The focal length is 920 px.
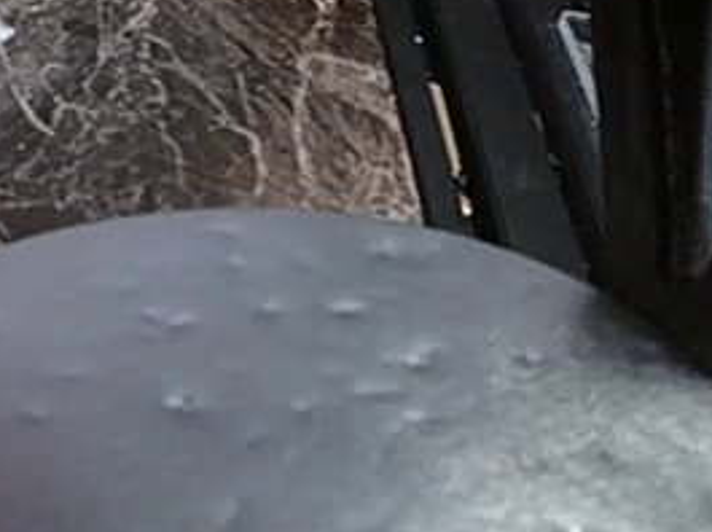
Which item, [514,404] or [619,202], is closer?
[514,404]

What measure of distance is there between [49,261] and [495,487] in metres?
0.046

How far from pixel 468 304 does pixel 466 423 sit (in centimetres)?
1.7

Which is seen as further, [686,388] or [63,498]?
[686,388]

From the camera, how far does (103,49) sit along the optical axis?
0.219 meters

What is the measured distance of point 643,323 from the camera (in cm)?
9.0

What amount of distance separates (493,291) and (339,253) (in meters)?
0.016

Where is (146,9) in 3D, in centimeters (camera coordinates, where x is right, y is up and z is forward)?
(-5.4, 6.7, 23.1)

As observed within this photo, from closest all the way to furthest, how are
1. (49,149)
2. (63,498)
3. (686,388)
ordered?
(63,498), (686,388), (49,149)

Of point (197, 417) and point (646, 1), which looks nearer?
point (197, 417)

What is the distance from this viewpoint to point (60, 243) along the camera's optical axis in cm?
8.7

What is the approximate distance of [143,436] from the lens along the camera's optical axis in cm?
6.8

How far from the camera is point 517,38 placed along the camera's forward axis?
264mm

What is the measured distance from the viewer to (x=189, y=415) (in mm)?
70

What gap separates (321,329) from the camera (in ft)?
0.268

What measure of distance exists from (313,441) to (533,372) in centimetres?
2.2

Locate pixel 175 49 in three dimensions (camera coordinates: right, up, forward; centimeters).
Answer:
(-4.5, 5.5, 22.5)

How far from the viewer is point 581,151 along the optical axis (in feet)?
0.792

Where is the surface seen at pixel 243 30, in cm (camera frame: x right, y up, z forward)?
(-2.9, 6.2, 23.5)

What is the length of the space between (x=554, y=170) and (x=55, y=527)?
196 millimetres

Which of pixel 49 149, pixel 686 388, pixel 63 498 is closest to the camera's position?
pixel 63 498

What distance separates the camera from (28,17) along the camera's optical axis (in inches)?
8.59
